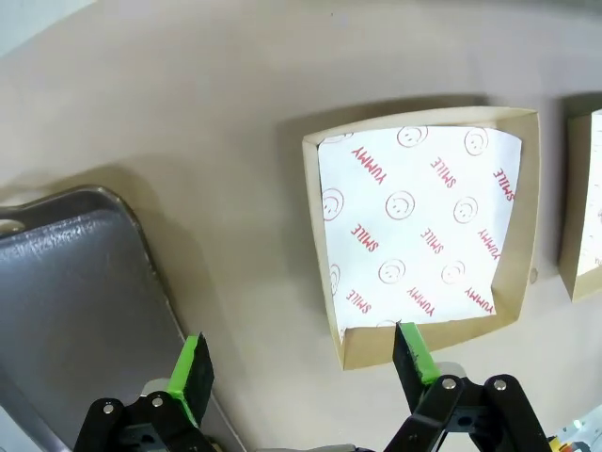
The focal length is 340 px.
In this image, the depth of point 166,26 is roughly 5.9 inches.
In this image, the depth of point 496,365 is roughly 10.0 inches.
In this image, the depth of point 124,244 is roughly 7.5 inches.
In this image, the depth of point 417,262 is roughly 8.1 inches.
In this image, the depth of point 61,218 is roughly 7.0 inches.
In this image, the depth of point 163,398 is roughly 3.5 inches.
